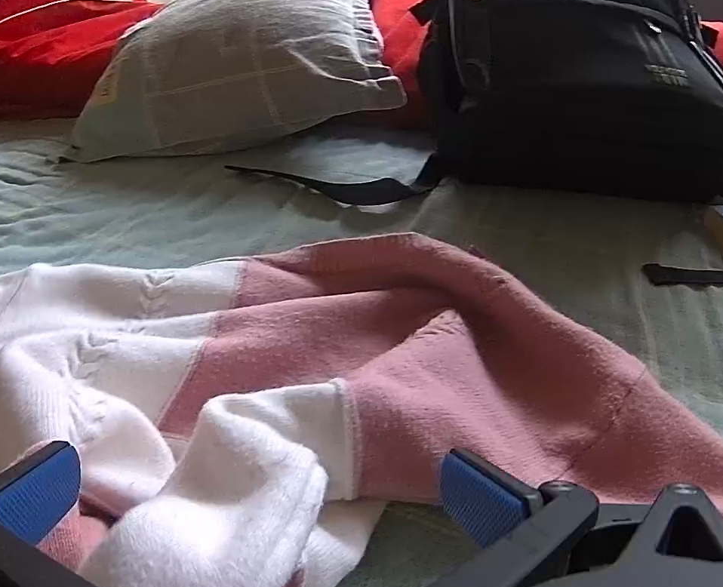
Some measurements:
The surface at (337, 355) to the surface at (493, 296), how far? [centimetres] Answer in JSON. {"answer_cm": 10.4}
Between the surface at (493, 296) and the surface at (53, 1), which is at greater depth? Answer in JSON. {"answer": "surface at (53, 1)"}
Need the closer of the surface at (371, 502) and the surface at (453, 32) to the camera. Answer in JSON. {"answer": "surface at (371, 502)"}
